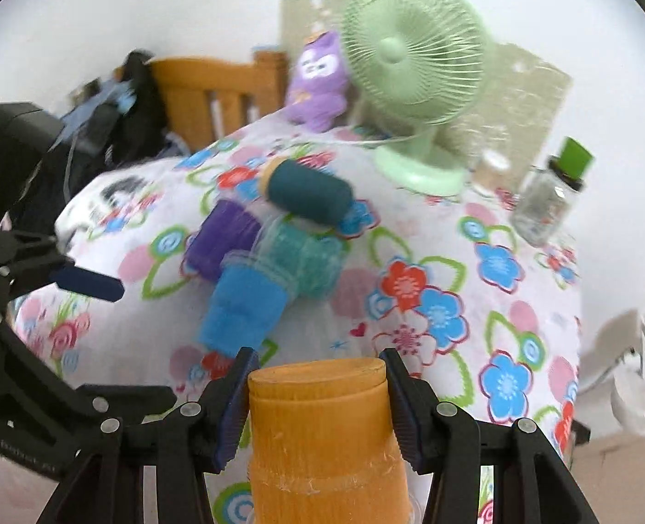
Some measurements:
proximity winner the point at column 207, row 85 vs the pale green fan seen at column 412, row 56	the pale green fan seen at column 412, row 56
nearest to cam (the point at column 203, row 164|the point at column 92, row 304)	the point at column 92, row 304
depth at the purple plush toy	18.0 in
the point at column 200, row 423 vs the point at column 416, row 138 farther	the point at column 416, row 138
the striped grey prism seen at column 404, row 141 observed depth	can't see any striped grey prism
orange cup pixel	column 324, row 455
